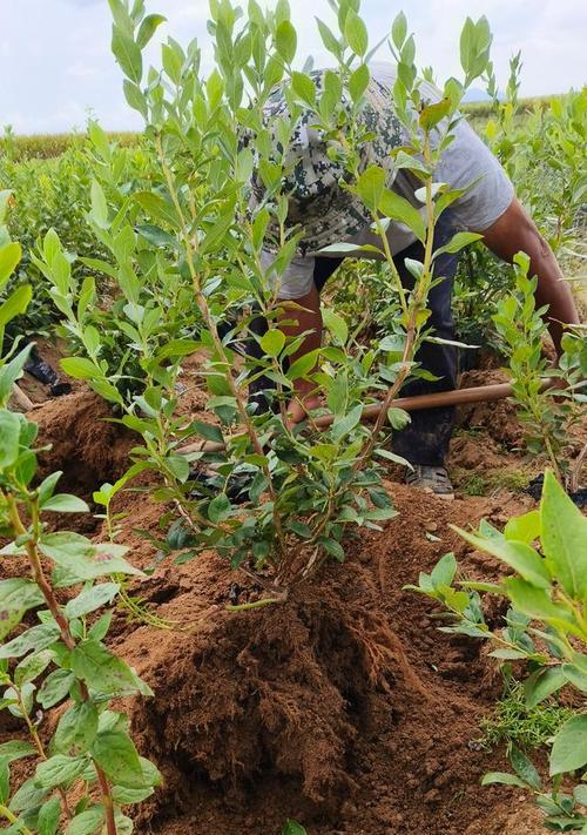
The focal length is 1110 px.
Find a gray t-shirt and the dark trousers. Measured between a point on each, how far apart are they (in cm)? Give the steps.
Gray t-shirt: at (447, 170), depth ≈ 263.7 cm
Dark trousers: at (429, 356), depth ≈ 289.3 cm
Gap in the image plane ≈ 42.8 cm
Depth gap = 289.3 - 263.7 = 25.6 cm
Straight-line distance = √(gap in the image plane² + depth gap²) = √(42.8² + 25.6²) = 49.9 cm
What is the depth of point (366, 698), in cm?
201.9
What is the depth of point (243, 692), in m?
1.96
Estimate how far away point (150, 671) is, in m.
1.96
